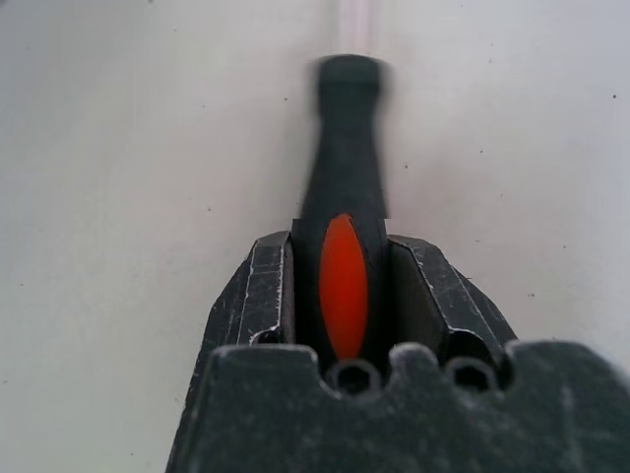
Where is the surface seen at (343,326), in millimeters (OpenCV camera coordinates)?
(6, 20, 84)

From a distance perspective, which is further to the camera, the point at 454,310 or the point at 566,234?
the point at 566,234

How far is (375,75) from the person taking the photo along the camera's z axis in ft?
0.359

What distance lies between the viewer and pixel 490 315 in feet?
0.217

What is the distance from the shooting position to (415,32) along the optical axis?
0.115 metres

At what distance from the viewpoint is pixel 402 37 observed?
11.3 centimetres

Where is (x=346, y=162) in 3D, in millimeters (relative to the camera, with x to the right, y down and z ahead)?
(8, -18, 101)

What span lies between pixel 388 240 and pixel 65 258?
88 mm

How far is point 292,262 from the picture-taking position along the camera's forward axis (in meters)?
0.094

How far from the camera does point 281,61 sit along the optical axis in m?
0.109

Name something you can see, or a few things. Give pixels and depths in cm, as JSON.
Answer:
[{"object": "black-and-orange screwdriver", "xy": [344, 246], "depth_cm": 9.0}]

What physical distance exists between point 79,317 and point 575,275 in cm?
13.4

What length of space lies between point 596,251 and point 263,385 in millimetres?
100

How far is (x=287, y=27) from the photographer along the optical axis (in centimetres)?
11.2

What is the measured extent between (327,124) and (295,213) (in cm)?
2.7

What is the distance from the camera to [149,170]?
0.344 feet

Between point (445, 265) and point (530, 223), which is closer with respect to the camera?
point (445, 265)

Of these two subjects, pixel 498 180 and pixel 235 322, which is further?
pixel 498 180
